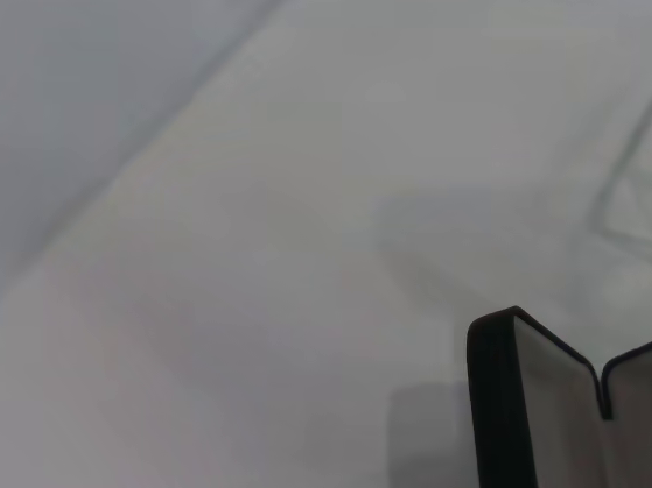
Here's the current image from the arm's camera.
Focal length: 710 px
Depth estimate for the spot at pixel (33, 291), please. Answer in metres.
Around 0.307 m.
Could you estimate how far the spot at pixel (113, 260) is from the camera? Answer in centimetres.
I'd estimate 31.0 cm.
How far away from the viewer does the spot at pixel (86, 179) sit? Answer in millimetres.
I'd say 333 mm.
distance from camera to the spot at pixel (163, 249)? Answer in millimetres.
The spot at pixel (163, 249) sits about 310 mm away.
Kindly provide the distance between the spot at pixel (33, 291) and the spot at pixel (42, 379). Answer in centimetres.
Around 4.1 cm, point to point.
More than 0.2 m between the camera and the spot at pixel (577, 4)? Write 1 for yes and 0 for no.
1
